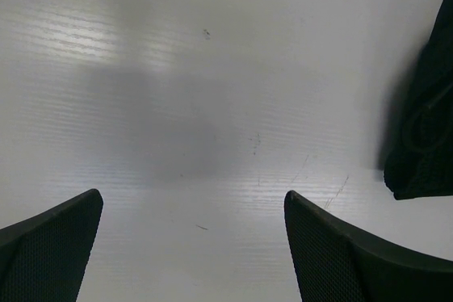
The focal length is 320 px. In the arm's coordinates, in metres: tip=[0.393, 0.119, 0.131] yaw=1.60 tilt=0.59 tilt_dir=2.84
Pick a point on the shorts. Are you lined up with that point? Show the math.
Shorts: pixel (429, 117)
Where the gripper would land: (166, 134)
Gap right in the picture: about 0.215 m
Gap up in the picture: about 0.015 m
Picture right, in the arm's axes = (cos(yaw), sin(yaw)) = (cos(1.60), sin(1.60)) = (-0.029, 1.000)
Picture up, in the arm's axes = (-sin(yaw), cos(yaw)) = (-1.000, -0.029)
Move = gap right * picture right + gap up * picture up = 0.215 * (-0.029, 1.000) + 0.015 * (-1.000, -0.029) = (-0.021, 0.215) m
Goal = tip + move = (0.393, 0.119) + (-0.021, 0.215) = (0.372, 0.334) m
Distance to move = sqrt((-0.021)^2 + 0.215^2) = 0.216 m
Lined up (within 0.02 m)? 0.216 >= 0.02, so no
